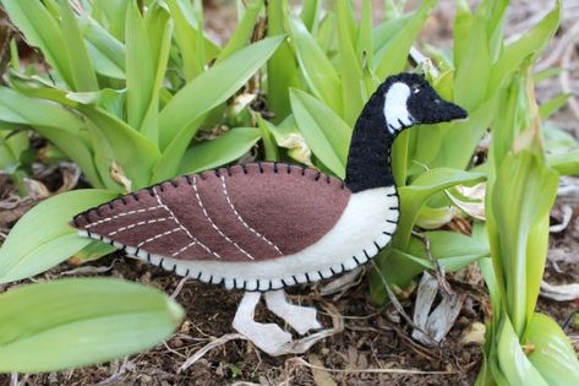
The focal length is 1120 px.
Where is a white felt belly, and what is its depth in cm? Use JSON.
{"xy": [311, 260], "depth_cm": 36.4}
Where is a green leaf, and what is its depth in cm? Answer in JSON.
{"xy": [515, 227], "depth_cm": 32.7}
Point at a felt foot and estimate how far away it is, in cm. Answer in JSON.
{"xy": [257, 330], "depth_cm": 37.9}
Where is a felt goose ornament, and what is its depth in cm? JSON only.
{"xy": [276, 217], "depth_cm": 36.0}
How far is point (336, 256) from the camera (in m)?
0.36
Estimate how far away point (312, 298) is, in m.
0.41
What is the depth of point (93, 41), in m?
0.43
